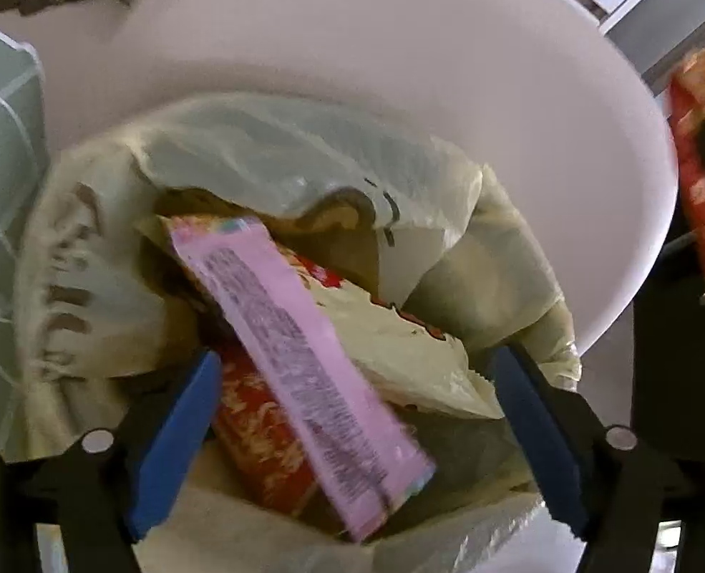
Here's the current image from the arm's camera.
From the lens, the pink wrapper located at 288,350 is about 13.4 cm away.
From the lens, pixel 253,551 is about 9.7 cm away.
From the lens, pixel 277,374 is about 13.0 cm away.
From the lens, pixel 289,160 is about 14.9 cm away.
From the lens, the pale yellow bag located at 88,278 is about 10.9 cm away.
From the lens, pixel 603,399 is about 134.1 cm away.
